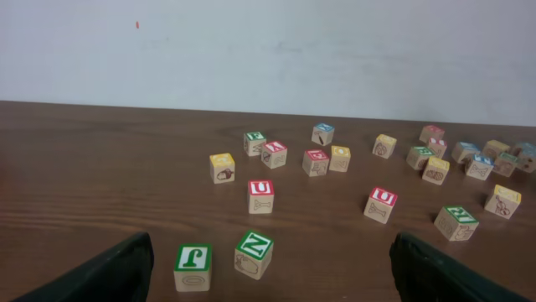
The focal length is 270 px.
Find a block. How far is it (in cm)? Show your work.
Pixel: (254, 250)
Opposite edges: (244, 272), (262, 235)
Size in the image = √((262 − 244)² + (272 − 235)²) = 41 px
Real size ≈ 4.0 cm
Depth = focal length × real size / size in the image = 270 × 4.0 / 41 = 26.3 cm
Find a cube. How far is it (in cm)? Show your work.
Pixel: (456, 225)
Opposite edges: (445, 236), (466, 210)
Size in the image = √((466 − 445)² + (236 − 210)²) = 33 px
Real size ≈ 4.0 cm
Depth = focal length × real size / size in the image = 270 × 4.0 / 33 = 32.7 cm
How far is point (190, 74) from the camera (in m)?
0.57
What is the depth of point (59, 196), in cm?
34.1
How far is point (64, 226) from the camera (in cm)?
30.3
